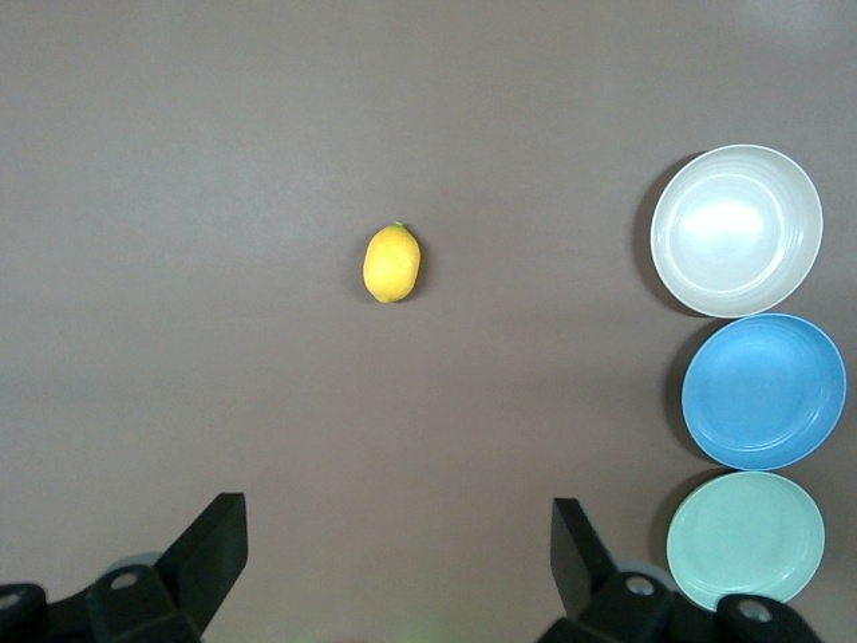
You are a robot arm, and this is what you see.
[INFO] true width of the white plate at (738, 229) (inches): 7.7
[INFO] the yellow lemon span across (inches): 2.4
